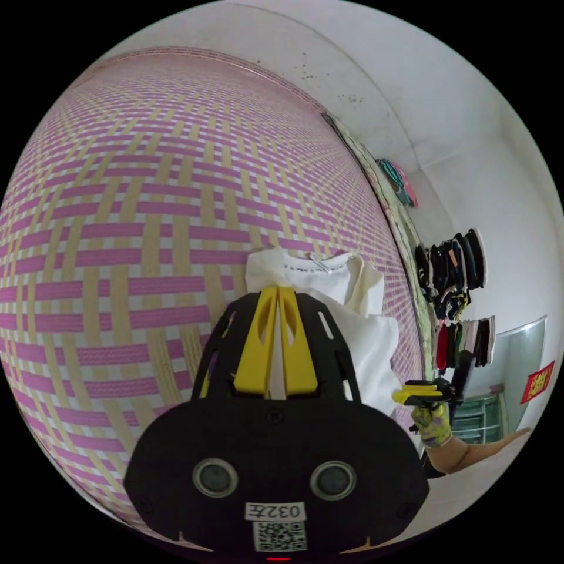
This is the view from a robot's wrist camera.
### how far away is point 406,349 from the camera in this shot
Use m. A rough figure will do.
Roughly 0.47 meters

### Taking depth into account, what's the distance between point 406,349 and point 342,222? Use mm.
Roughly 495 millimeters

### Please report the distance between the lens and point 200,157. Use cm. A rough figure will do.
Roughly 16 centimeters

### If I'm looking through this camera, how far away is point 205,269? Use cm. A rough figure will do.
Roughly 14 centimeters

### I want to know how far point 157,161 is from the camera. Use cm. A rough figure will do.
Roughly 12 centimeters

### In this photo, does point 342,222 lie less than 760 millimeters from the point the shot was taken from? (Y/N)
Y

